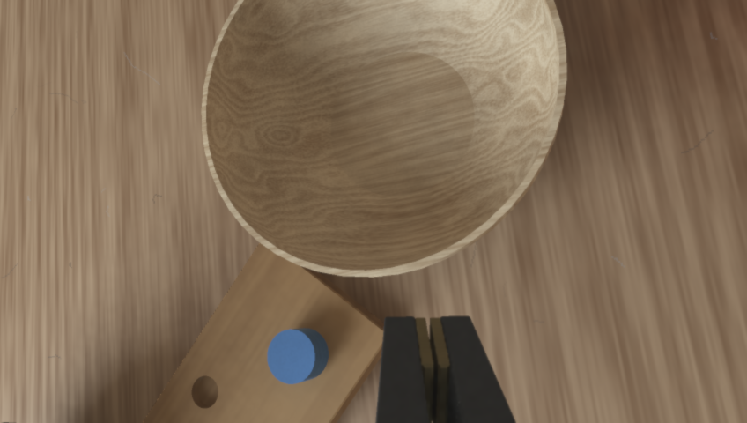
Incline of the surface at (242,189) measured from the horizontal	76°
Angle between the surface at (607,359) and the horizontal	0°
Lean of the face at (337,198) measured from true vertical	59°
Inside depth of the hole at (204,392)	0.4 centimetres
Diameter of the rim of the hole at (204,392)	1.1 centimetres
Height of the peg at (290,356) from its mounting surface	1.1 centimetres
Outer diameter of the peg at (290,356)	1.7 centimetres
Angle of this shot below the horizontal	69°
